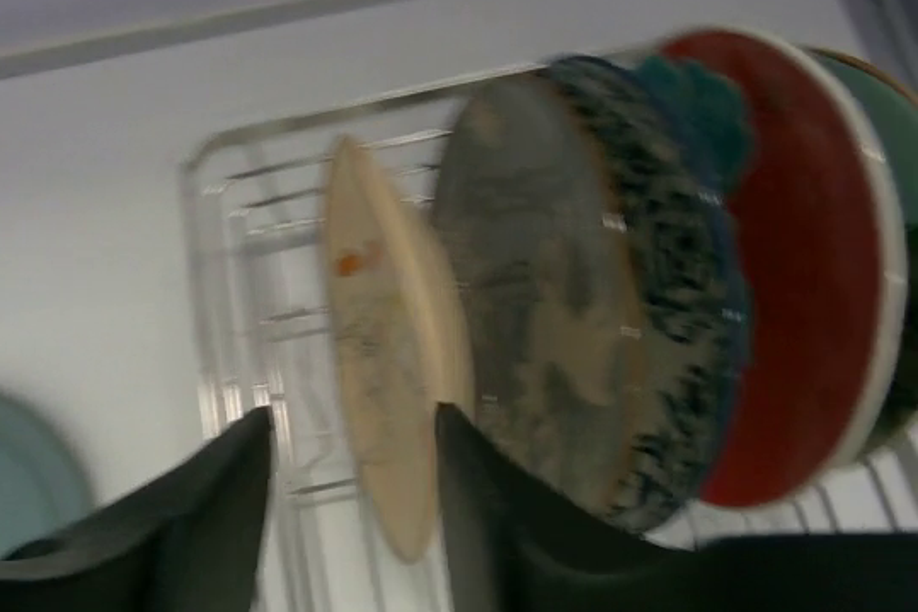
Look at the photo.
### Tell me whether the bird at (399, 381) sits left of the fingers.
no

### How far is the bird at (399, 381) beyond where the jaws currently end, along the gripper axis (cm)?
11.2 cm

